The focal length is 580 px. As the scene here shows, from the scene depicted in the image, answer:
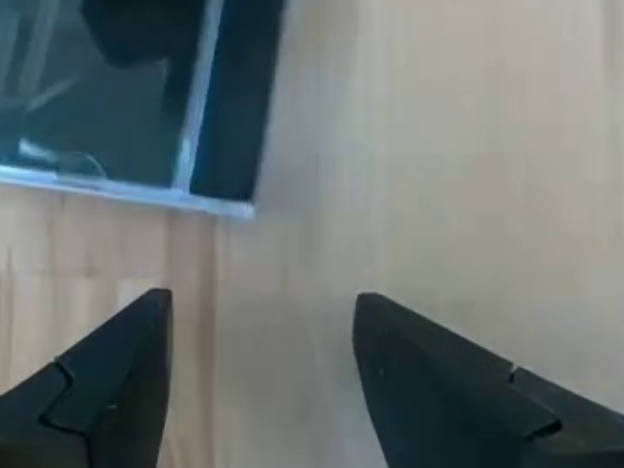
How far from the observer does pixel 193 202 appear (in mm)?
115

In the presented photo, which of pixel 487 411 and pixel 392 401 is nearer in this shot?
pixel 487 411

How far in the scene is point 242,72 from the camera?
0.119m

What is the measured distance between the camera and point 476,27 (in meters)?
0.125

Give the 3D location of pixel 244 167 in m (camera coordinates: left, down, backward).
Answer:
(0.014, -0.014, -0.117)

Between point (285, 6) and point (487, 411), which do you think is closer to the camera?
point (487, 411)

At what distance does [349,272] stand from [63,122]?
66 millimetres

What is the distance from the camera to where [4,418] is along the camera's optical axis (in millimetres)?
57

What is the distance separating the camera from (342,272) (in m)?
0.116

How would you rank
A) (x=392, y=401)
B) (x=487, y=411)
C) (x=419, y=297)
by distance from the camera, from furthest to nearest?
1. (x=419, y=297)
2. (x=392, y=401)
3. (x=487, y=411)

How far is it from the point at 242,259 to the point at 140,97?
40 mm

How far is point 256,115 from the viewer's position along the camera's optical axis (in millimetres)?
118

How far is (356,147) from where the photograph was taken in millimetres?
119

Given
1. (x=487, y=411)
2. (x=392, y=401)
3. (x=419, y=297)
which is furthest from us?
(x=419, y=297)

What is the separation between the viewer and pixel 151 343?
8.1 centimetres

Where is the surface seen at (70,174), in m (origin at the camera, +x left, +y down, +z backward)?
(0.049, -0.012, -0.113)

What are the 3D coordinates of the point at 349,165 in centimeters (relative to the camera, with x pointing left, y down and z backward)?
(-0.7, -1.4, -11.9)

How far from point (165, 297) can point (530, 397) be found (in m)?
0.058

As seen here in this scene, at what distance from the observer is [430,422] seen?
0.082 meters

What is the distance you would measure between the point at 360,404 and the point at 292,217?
38 mm

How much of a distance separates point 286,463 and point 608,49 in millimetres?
105

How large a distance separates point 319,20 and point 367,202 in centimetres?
4.0
